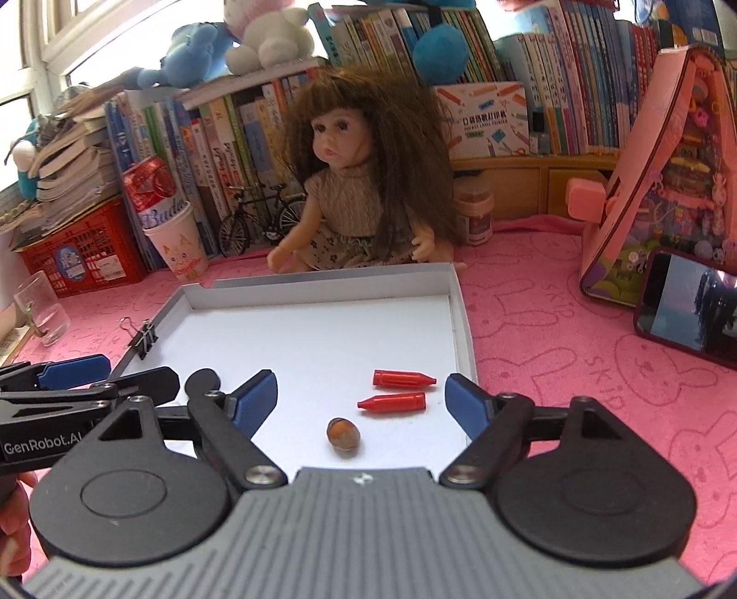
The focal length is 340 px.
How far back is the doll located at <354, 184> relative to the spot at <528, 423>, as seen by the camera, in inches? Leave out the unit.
10.7
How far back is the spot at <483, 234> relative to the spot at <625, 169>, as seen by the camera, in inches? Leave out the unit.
5.9
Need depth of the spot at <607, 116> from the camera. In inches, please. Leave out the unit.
14.1
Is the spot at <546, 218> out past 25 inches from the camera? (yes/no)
no
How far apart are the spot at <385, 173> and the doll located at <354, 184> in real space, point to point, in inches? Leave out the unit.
1.6
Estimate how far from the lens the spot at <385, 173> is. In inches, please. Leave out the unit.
12.8
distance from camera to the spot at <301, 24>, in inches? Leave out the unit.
14.5
